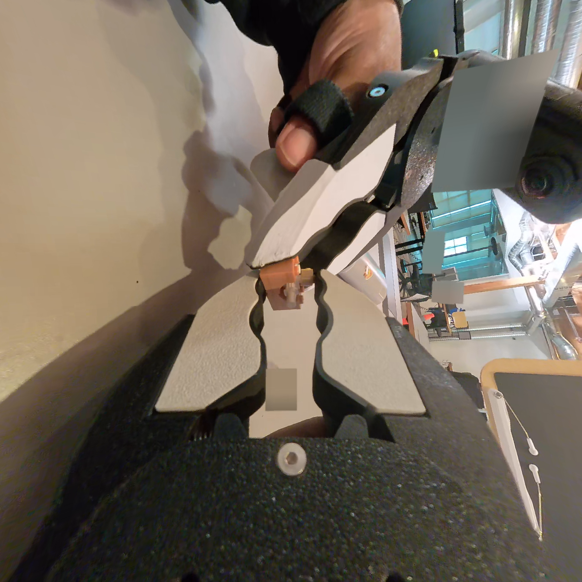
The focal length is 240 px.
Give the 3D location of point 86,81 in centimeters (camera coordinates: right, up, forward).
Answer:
(-9.6, 9.9, 11.5)

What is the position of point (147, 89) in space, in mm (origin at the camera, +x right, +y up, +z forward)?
(-83, 116, 141)

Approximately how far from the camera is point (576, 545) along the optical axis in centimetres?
34.4

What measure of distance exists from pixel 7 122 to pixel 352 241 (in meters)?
0.160

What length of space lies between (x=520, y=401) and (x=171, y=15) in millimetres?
689

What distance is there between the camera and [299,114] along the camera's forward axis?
0.113 meters

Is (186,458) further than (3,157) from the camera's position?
No

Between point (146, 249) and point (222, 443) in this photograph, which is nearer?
point (222, 443)

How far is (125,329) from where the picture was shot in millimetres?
111

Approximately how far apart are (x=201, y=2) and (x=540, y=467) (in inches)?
28.59

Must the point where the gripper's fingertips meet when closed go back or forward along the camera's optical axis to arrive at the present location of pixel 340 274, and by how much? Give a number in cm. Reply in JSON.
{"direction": "forward", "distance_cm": 16.0}

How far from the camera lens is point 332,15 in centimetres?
13.1

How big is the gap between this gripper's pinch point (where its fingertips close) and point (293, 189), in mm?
50

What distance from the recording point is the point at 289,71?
0.543ft

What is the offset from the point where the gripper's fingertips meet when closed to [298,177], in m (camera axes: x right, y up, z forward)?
(0.004, 0.041, -0.035)

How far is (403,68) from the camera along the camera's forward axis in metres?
3.883

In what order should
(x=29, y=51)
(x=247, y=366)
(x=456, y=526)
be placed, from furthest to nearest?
(x=29, y=51) → (x=247, y=366) → (x=456, y=526)

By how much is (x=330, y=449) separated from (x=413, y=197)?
0.560ft

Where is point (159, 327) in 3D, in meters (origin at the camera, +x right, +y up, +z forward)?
(-0.067, -0.018, 0.123)

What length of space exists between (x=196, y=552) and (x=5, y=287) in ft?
0.337

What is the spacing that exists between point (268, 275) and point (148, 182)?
8.5 centimetres

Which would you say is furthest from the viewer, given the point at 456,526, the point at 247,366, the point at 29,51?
the point at 29,51

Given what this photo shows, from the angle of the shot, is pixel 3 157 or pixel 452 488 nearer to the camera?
pixel 452 488

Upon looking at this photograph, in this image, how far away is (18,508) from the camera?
7.7 centimetres

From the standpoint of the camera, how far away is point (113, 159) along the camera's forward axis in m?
0.119

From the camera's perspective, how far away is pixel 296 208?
107 millimetres

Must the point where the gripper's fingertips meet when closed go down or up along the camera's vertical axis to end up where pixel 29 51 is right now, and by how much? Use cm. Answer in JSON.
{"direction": "up", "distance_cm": 8.8}
